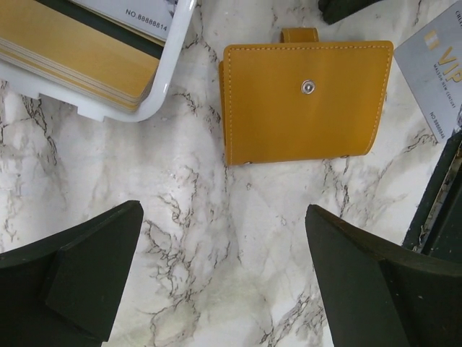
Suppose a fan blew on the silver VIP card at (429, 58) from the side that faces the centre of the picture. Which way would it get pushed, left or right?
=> right
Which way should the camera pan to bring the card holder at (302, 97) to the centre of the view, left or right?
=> right
